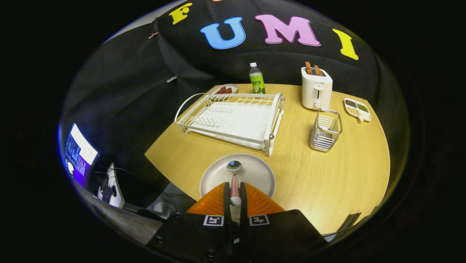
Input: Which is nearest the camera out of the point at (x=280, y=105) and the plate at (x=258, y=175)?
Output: The plate at (x=258, y=175)
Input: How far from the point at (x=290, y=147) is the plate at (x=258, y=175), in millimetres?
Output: 136 mm
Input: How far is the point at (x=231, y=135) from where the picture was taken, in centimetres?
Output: 34.9 cm
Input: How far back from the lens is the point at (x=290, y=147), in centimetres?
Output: 33.4 cm
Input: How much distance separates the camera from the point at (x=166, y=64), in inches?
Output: 29.5 in
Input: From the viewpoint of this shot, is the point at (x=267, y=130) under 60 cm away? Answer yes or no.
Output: Yes
